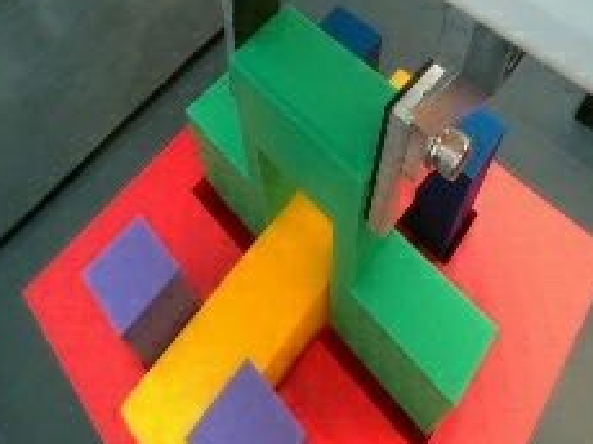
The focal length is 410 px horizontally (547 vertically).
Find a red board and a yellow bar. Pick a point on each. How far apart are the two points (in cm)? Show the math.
Red board: pixel (534, 269), depth ≈ 21.0 cm
Yellow bar: pixel (274, 300), depth ≈ 18.4 cm
Offset across the image ≈ 13.6 cm
Depth offset = 21.0 - 18.4 = 2.6 cm
Total distance = √(offset across the image² + depth offset²) = √(13.6² + 2.6²) = 13.8 cm
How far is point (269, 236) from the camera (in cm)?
19.7
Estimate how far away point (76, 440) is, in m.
0.244
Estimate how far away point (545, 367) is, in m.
0.190
